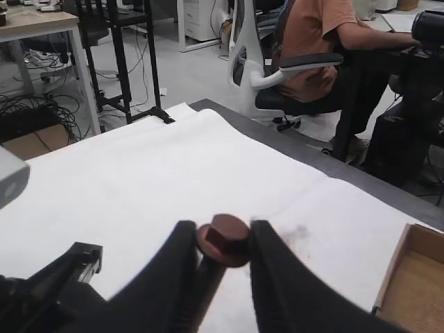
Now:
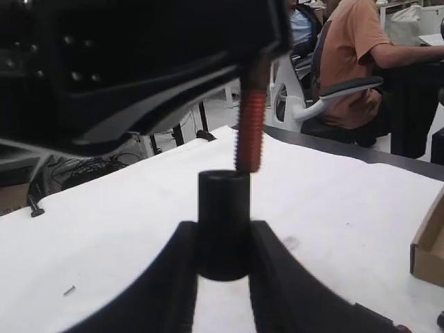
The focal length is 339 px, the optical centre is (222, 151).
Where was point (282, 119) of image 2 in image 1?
[238, 83]
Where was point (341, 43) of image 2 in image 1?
[309, 13]
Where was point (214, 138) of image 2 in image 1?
[173, 120]
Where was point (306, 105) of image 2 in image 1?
[265, 73]
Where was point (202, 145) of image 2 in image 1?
[159, 128]
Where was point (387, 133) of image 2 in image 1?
[337, 109]
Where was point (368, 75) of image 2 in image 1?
[329, 52]
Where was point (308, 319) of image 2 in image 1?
on the gripper
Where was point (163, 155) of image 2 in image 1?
[111, 135]
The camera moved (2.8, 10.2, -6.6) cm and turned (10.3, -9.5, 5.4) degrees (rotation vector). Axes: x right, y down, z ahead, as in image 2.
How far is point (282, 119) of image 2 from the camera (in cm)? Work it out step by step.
Match in image 1: (238, 83)
Lens distortion: small
With the camera's turn undone = (238, 83) rotated by (-10.3, 9.5, -5.4) degrees = (291, 140)
Parallax in y = 140 - 119 = 21 px
Pixels from centre = 140 - 151 = -11 px
Depth = (focal length · move down - pixels from centre · move ahead) / parallax = (339 · 10.2 - (-11) · (-6.6)) / 21 = (3457.8 - 72.6) / 21 = 3385.2 / 21 = 161.2 cm
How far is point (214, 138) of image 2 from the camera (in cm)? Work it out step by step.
Match in image 1: (173, 120)
Lens distortion: small
With the camera's turn undone = (173, 120) rotated by (-10.3, 9.5, -5.4) degrees = (230, 183)
Parallax in y = 183 - 138 = 45 px
Pixels from centre = 183 - 151 = 32 px
Depth = (focal length · move down - pixels from centre · move ahead) / parallax = (339 · 10.2 - 32 · (-6.6)) / 45 = (3457.8 - (-211.2)) / 45 = 3669 / 45 = 81.5 cm
